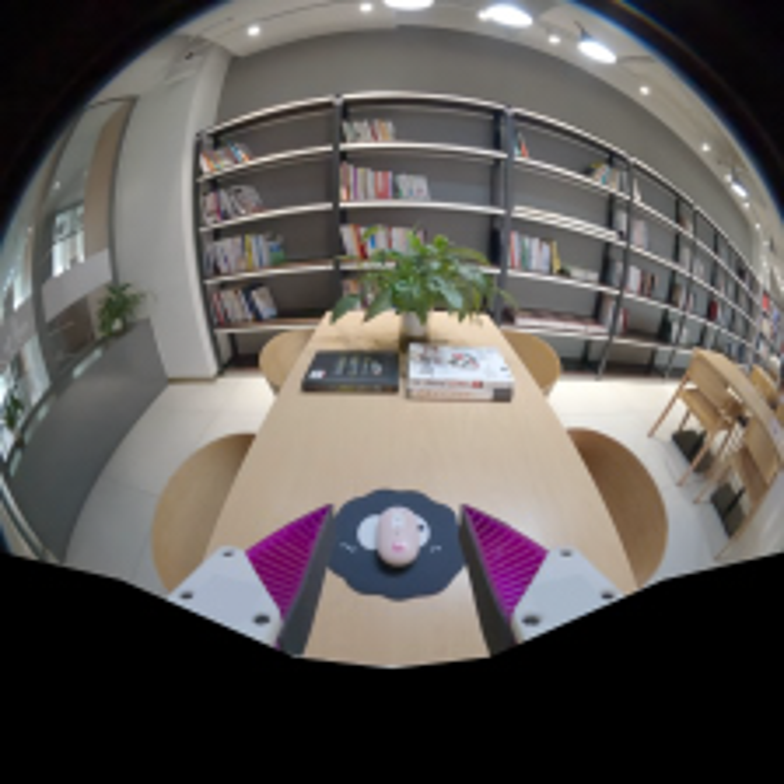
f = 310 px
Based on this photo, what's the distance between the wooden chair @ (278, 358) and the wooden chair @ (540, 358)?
1007 millimeters
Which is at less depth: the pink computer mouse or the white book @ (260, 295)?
The pink computer mouse
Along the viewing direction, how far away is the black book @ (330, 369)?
810 millimeters
